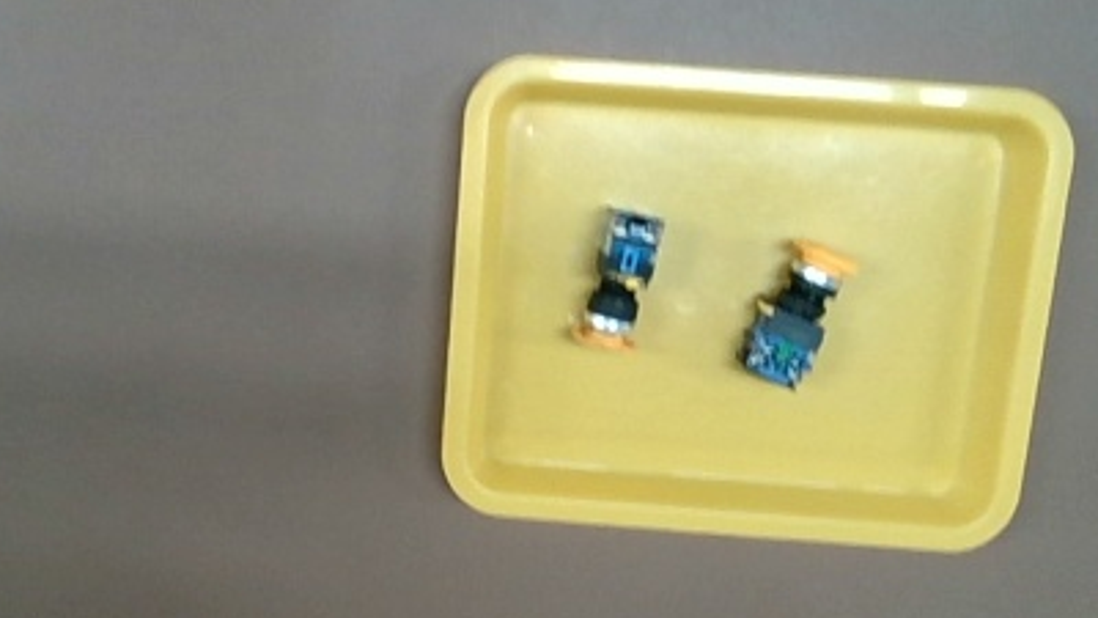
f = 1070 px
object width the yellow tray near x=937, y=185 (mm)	335
